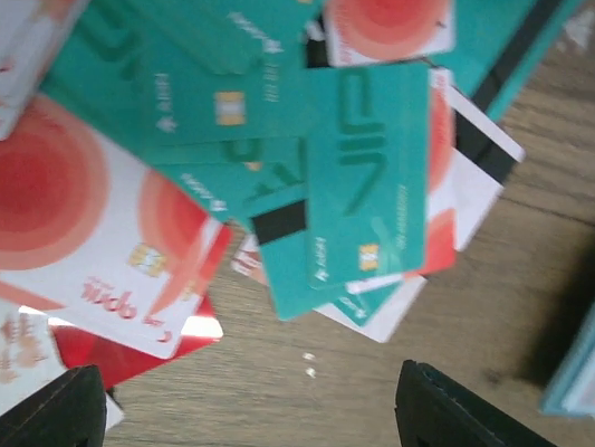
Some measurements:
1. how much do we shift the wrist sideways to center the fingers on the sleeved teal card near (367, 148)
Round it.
Right 5 centimetres.
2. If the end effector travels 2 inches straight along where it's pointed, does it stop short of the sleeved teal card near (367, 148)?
Yes.
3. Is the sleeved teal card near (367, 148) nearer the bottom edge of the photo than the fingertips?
No.
